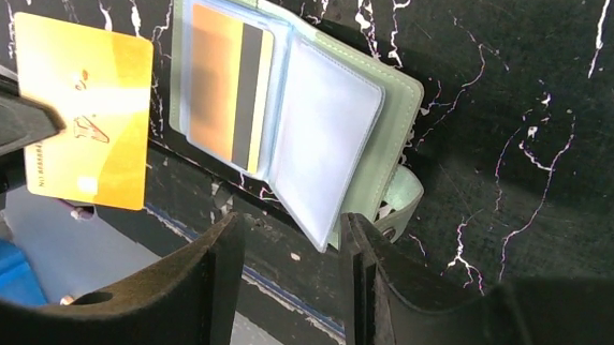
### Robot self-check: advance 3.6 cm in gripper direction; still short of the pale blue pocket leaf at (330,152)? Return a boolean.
True

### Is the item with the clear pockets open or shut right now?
It's open, with its pockets showing.

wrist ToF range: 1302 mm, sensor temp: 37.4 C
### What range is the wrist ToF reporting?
The wrist ToF reads 1302 mm.

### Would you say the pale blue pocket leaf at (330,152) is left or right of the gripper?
Right.

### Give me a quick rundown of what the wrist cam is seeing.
An item with a pale green cover and translucent pale bluish pockets lies on a black surface with white, marble-like veins. At the left, a dark gripper is at a yellow-orange card, and an orange card with a dark stripe shows in one of the pockets. Two black fingers reach in from the bottom edge.

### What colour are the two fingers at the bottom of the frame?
They're black.

